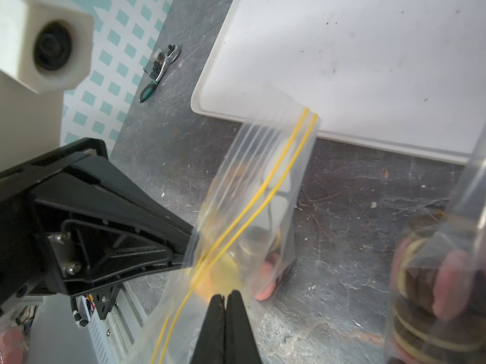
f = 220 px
Which way should the camera turn, right or left, for the white tray seen at (400, 68) to leave the frame before whatever is at the centre of the current view does?
=> left
Turning the camera which way, left or right, would succeed in moving the ziploc bag seen at (463, 324) toward the centre of the frame?
=> right
